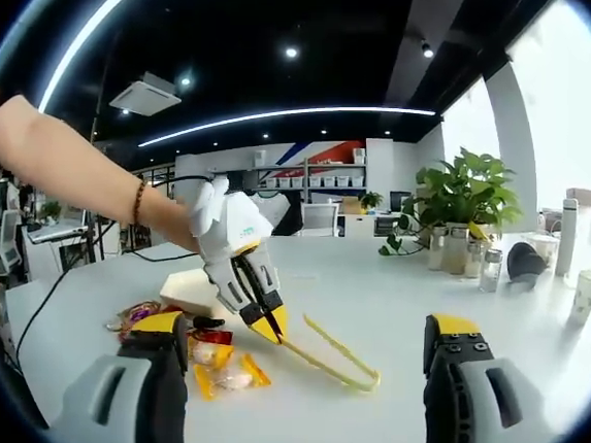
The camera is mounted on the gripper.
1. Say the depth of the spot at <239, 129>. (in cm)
489.1
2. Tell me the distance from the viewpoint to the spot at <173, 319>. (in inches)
3.7
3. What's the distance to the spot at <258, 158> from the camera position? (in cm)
533.8
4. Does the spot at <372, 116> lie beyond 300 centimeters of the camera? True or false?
true
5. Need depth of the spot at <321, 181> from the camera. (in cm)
501.4
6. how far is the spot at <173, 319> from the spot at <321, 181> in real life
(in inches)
199.3
